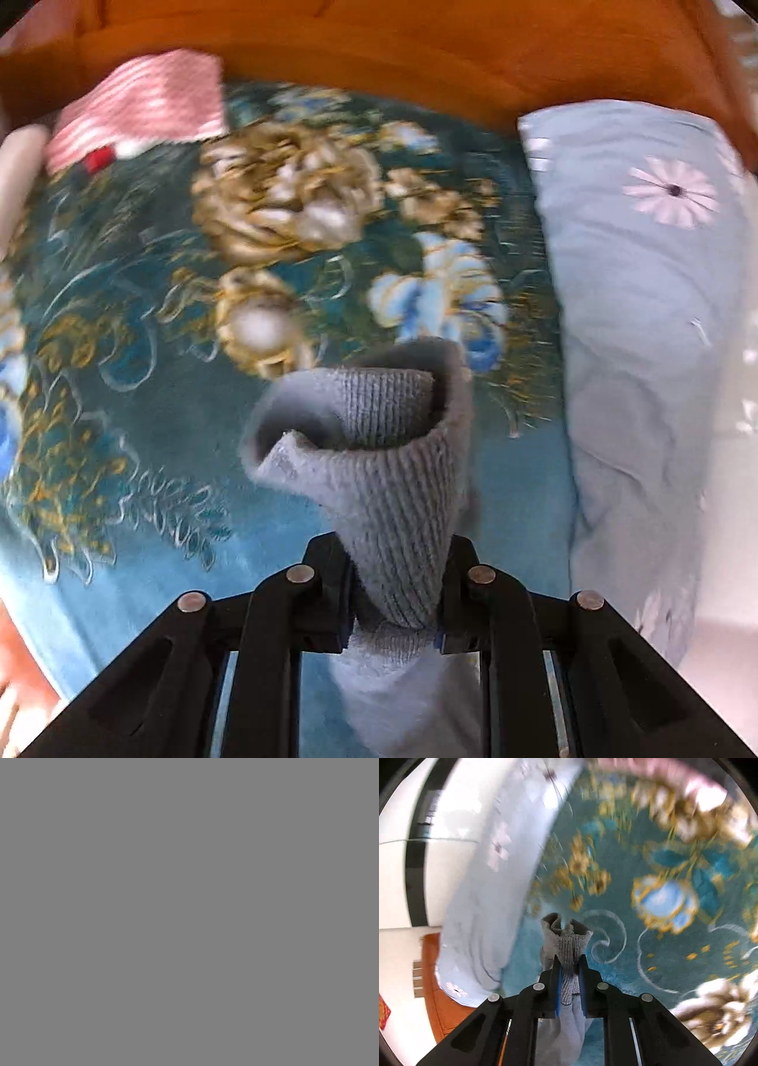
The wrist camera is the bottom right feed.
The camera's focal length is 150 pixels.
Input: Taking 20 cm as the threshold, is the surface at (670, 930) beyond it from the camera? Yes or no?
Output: no
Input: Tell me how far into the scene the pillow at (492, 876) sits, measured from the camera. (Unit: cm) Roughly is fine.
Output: 37
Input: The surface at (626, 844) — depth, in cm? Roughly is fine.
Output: 16
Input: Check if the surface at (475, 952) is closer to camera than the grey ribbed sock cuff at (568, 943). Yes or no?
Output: no
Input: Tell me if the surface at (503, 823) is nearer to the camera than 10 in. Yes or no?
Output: no
